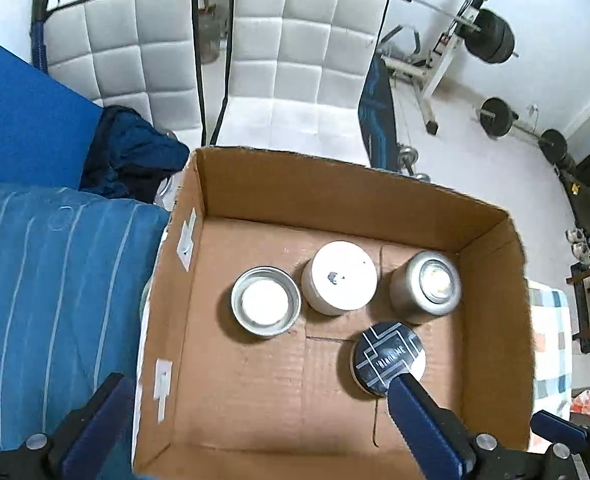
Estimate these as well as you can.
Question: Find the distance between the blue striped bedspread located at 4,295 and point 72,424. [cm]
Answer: About 31.7 centimetres.

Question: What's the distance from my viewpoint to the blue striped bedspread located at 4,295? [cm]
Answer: Looks like 23.1 centimetres.

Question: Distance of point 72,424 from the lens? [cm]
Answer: Somewhere near 5.6 centimetres.

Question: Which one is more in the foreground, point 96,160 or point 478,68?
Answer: Point 96,160 is closer.

